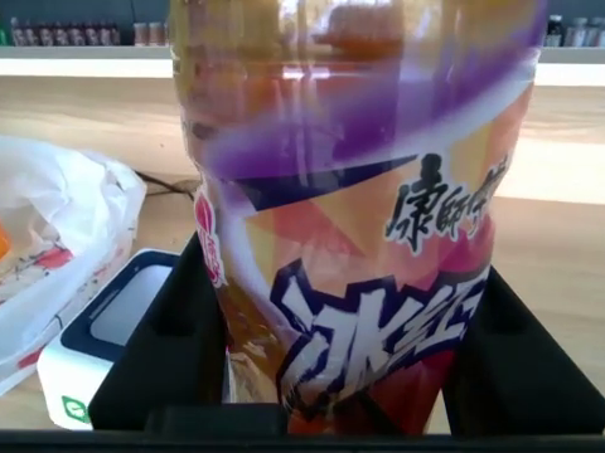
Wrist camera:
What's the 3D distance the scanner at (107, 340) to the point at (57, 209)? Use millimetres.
263
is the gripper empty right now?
no, it's holding something
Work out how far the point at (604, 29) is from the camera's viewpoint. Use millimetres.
1461
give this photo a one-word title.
bottle
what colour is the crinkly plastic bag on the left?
the bag is mostly white.
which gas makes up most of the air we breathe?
nitrogen
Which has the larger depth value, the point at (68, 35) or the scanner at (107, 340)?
point at (68, 35)
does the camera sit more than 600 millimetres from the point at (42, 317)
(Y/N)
N.
